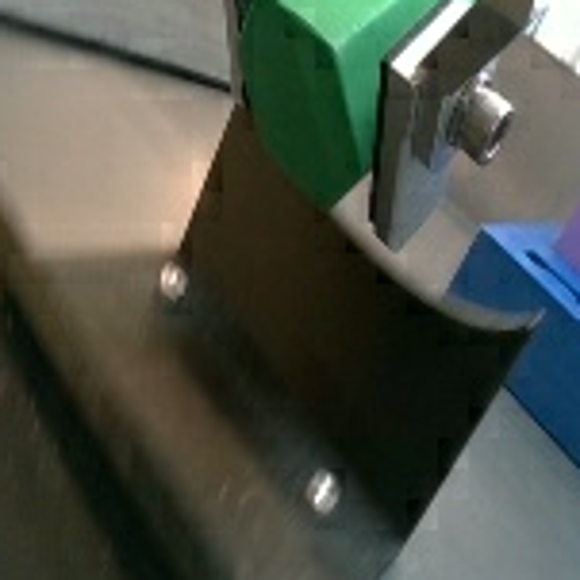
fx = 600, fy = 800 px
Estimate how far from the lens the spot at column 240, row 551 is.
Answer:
About 15.4 centimetres
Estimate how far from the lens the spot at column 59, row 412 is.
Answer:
About 16.2 centimetres
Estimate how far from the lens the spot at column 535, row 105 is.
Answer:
About 57.7 centimetres
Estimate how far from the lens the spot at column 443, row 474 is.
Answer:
About 18.4 centimetres
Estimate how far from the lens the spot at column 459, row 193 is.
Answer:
About 60.3 centimetres
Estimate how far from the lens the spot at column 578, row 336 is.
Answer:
About 32.6 centimetres
